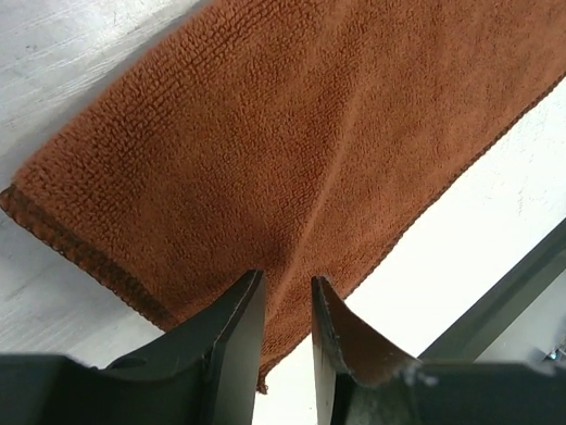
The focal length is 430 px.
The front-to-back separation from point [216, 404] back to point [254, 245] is 78 millimeters.
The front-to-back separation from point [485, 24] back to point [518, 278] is 238 millimeters.
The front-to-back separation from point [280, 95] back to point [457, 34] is 37 millimeters.
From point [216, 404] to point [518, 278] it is 417 millimeters.
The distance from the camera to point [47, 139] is 103 millimeters.
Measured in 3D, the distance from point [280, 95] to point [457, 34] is 84 millimeters.
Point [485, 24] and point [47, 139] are 163 millimeters apart.
